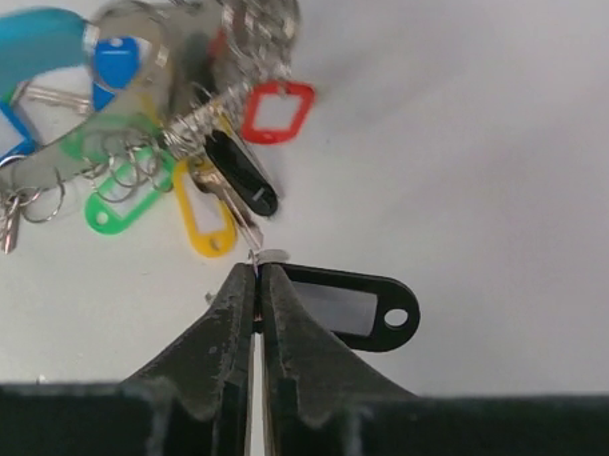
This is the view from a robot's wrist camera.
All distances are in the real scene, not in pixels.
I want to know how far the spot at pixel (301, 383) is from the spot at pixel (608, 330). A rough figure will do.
27 cm
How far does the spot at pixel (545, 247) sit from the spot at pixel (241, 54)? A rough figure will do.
20 cm
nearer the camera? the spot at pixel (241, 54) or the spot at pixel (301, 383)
the spot at pixel (301, 383)
